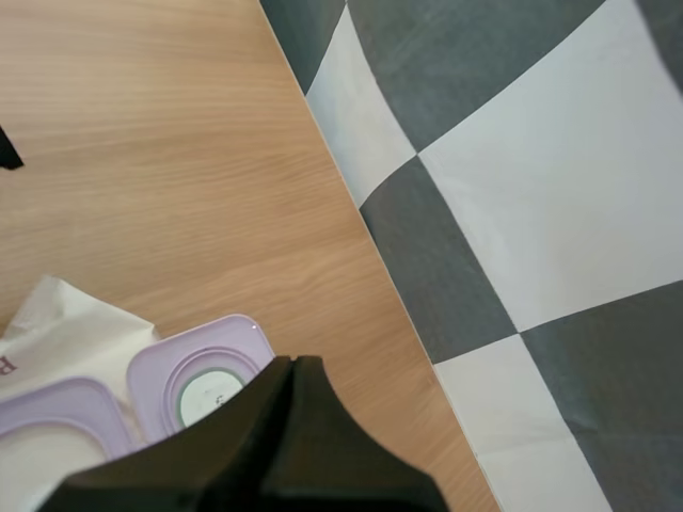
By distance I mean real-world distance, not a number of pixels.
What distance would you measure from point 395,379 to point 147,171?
0.794 feet

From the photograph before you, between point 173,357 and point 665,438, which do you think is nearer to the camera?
point 173,357

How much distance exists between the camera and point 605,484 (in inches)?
10.56

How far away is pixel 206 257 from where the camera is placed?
29.1cm

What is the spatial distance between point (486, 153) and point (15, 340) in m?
0.279

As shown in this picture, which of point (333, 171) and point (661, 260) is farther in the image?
point (333, 171)

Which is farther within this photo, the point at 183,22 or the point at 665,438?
the point at 183,22

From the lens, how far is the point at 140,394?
173 millimetres

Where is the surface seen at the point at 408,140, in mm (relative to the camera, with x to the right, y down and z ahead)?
(51, -96, 330)

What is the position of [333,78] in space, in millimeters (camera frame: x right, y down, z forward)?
(-10, -169, 382)

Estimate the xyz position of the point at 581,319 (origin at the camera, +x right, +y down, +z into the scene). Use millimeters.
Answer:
(148, 37, 257)

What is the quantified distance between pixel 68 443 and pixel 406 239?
26.6cm

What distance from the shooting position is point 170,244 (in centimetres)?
28.1

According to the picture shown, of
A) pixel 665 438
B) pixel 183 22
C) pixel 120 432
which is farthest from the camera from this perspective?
pixel 183 22

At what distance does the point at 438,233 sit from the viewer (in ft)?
1.078

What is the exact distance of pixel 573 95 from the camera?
0.233 m

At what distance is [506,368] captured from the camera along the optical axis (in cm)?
30.9

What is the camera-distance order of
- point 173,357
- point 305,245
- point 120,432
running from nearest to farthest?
point 120,432
point 173,357
point 305,245

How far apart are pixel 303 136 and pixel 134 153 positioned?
0.480 feet

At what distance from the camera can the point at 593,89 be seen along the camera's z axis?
22.4 centimetres

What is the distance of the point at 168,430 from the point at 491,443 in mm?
261

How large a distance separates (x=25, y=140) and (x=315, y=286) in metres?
0.215

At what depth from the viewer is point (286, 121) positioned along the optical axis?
37.7 cm
